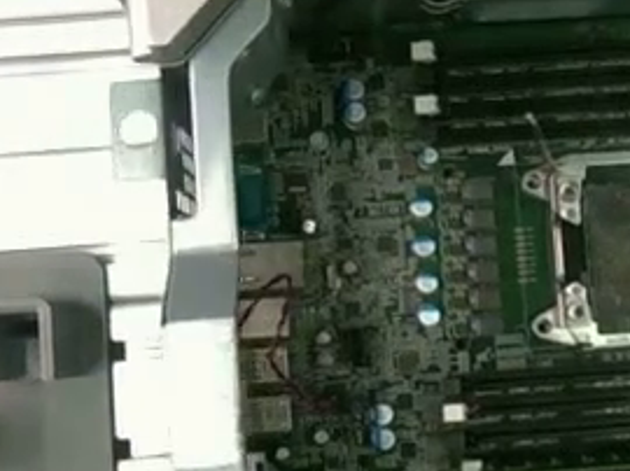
Prompt: Which sits closer to the camera, the spot at pixel 136,143 or the spot at pixel 260,1, in this frame?
Response: spot at pixel 260,1

Prompt: depth of the spot at pixel 589,241
I need it in cm.
Response: 35.3

Prompt: Compute the depth of the spot at pixel 456,129 in camera coordinates. I need it in cm.
Response: 35.9

